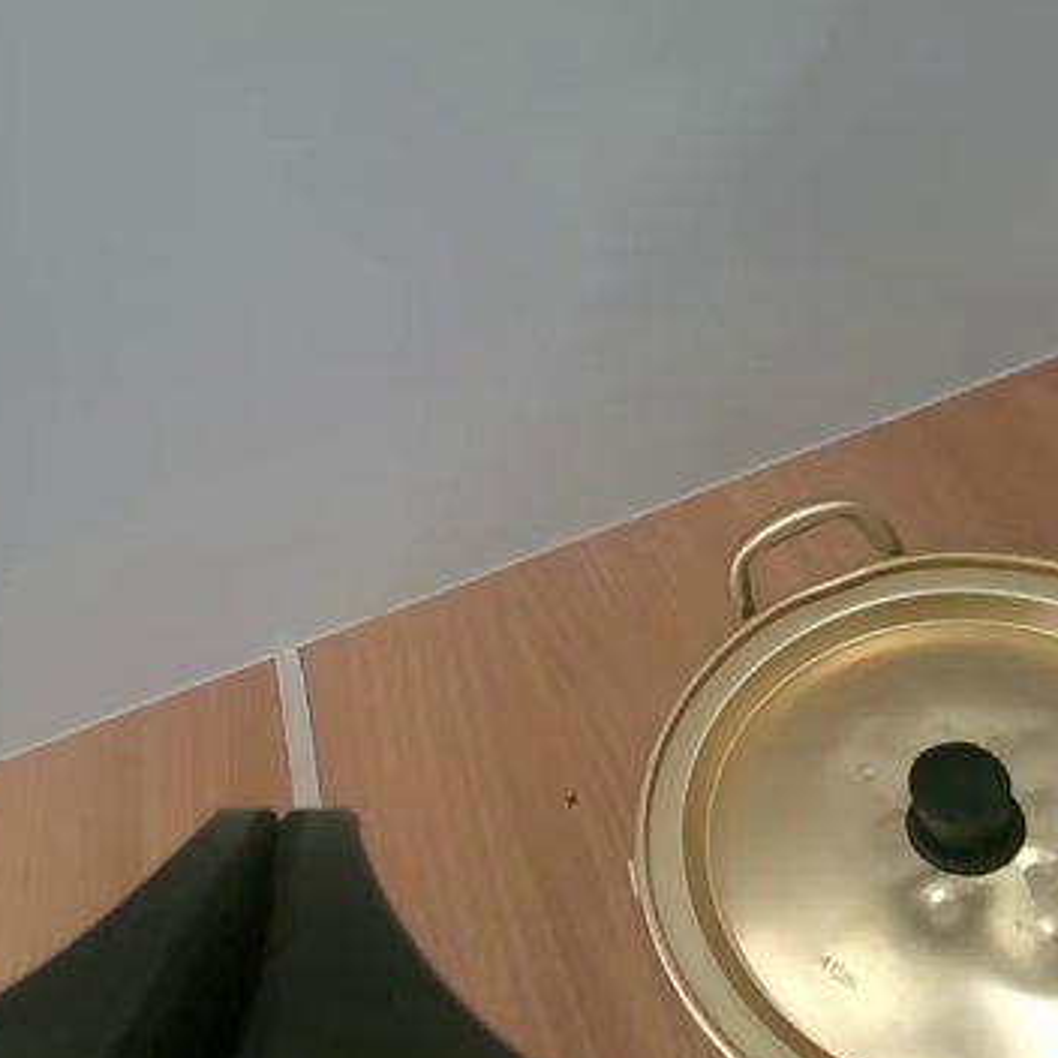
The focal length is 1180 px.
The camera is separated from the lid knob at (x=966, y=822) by 27.7 cm.
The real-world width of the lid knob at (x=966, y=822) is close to 2.5 cm.
